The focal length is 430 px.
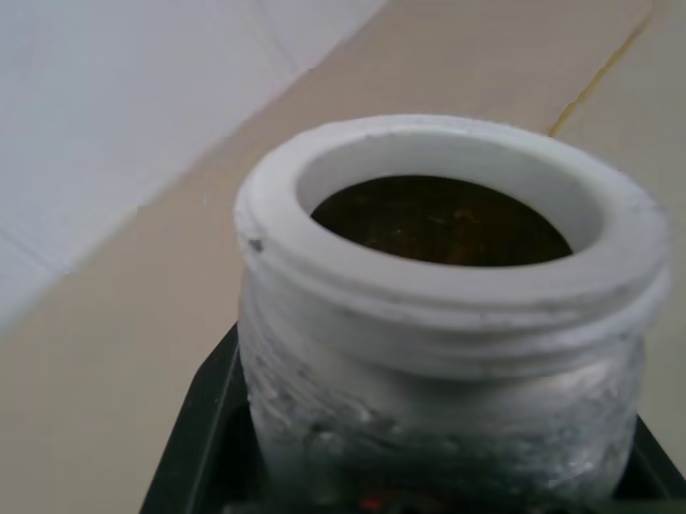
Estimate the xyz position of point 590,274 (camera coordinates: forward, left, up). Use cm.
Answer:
(5.5, -3.3, -0.2)

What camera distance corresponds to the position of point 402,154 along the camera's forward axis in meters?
0.065

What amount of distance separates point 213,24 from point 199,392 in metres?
0.531

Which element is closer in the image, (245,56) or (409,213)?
(409,213)

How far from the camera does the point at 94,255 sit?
1.404ft

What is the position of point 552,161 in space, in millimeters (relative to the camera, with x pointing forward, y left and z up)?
(62, -31, 14)

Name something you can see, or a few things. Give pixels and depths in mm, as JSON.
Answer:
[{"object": "jar", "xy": [438, 352], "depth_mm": 55}]

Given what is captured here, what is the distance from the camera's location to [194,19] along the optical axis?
473 mm

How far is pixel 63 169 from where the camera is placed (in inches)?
17.33

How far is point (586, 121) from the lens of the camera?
0.909 feet

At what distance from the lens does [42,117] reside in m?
0.416

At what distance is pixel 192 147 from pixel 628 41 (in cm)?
45.1

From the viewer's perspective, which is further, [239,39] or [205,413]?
[239,39]

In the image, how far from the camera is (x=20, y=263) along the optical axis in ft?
1.445

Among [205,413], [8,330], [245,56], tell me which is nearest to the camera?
[205,413]

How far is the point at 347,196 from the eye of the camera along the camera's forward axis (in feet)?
0.217

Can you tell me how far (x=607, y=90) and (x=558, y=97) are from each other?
30mm

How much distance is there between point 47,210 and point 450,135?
1.645 feet
